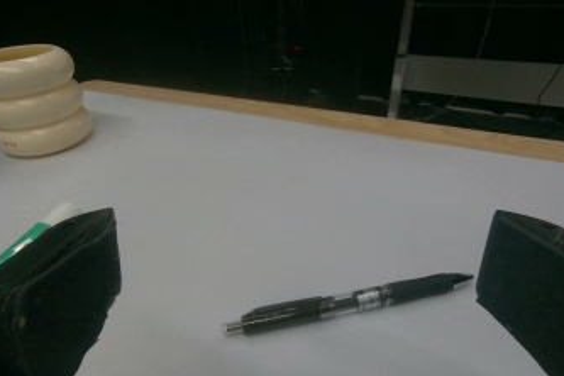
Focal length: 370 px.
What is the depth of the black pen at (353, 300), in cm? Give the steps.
Physical size ≈ 14.7 cm
Edges: (222, 328), (471, 276)
Size in pixels = √((471 - 222)² + (328 - 276)²) = 254 px
Distance = focal length · physical size / size in pixels = 370 · 14.7 / 254 = 21.4 cm
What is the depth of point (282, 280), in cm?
23.2
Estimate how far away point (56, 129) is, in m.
0.387
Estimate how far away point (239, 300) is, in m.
0.221
